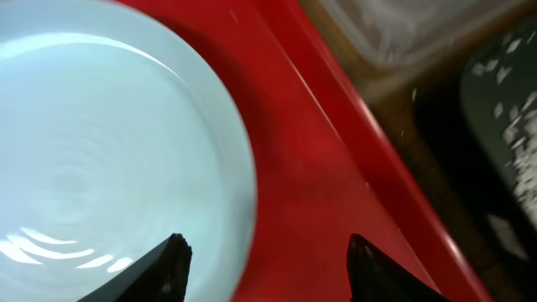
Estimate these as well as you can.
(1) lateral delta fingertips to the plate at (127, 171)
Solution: left 6.9 centimeters
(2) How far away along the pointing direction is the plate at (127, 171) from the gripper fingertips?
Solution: 4.5 centimeters
